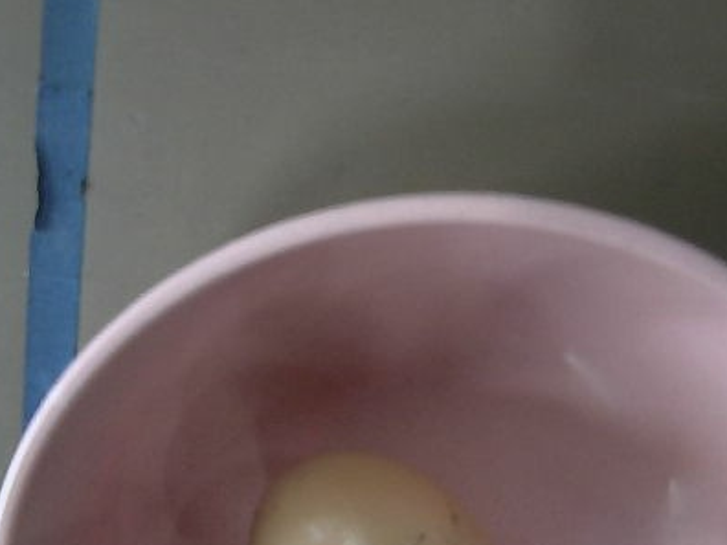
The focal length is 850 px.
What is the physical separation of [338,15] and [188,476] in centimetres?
8.8

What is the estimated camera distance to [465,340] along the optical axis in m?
0.15

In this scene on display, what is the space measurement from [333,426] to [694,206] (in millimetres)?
80

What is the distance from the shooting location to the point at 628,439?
0.506ft

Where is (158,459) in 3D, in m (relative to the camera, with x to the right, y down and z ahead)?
(-0.036, 0.033, 0.149)

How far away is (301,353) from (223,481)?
33 millimetres

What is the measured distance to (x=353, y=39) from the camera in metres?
0.15

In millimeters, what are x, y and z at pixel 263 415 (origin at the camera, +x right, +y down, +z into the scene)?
(-19, 27, 160)

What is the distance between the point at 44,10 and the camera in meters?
0.16

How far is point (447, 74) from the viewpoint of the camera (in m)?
0.15

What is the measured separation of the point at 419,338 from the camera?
0.15 metres

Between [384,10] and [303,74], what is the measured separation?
0.02 metres

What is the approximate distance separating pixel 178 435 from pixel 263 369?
0.062 feet

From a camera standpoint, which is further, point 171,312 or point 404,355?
point 404,355

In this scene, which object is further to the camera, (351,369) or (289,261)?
(351,369)

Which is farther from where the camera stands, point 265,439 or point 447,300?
point 265,439

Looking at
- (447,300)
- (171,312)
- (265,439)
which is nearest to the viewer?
(171,312)

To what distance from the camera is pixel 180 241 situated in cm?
16.3

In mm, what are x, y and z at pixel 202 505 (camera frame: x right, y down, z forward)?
(-31, 45, 161)

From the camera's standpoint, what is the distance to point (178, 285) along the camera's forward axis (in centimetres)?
10.8

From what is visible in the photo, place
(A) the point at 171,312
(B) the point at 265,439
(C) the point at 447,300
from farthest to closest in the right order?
(B) the point at 265,439 → (C) the point at 447,300 → (A) the point at 171,312

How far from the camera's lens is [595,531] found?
6.41 inches

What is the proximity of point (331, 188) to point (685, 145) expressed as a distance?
65 millimetres
